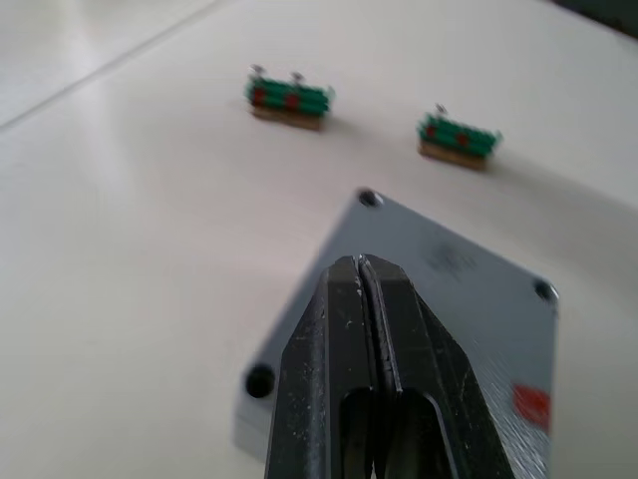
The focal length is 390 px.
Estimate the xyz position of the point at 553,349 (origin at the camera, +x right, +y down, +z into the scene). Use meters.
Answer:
(0.069, 0.033, 0.115)

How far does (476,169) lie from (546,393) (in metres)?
0.164

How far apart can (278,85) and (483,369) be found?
184 millimetres

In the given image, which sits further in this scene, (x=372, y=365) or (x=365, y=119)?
(x=365, y=119)

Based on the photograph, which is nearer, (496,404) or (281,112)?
(496,404)

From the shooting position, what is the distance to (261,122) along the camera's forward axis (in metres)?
0.227

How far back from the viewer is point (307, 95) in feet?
0.737

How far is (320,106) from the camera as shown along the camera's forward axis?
0.754 ft

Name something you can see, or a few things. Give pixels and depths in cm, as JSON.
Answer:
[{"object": "lid", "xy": [469, 299], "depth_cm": 12.0}]

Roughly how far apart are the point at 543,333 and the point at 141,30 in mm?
284

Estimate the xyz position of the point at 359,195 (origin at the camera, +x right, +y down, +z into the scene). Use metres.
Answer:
(0.013, -0.014, 0.130)

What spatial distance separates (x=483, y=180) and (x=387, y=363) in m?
0.207

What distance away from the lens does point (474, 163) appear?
241 mm

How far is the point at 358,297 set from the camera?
73 millimetres

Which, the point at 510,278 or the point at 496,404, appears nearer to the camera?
the point at 496,404

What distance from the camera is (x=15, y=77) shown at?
20.5 cm

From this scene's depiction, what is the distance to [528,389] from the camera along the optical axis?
0.345 feet

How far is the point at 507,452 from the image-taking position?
93mm
